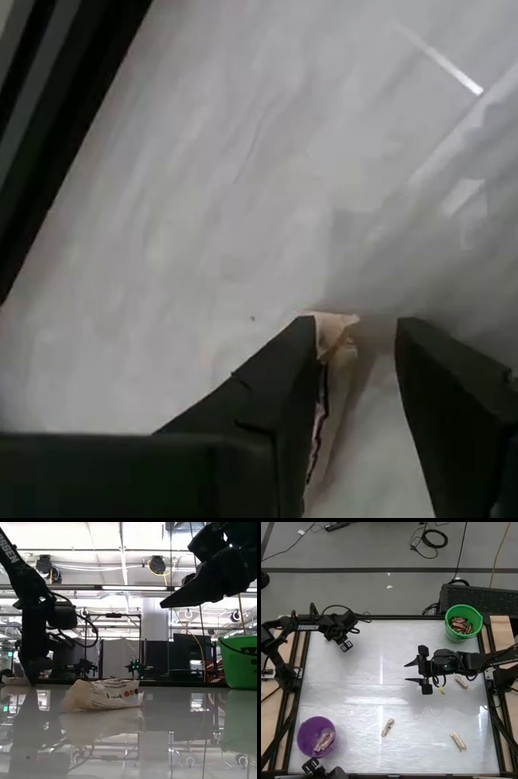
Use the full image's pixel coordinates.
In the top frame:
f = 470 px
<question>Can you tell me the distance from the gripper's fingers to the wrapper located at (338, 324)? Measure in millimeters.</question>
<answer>Approx. 7 millimeters</answer>
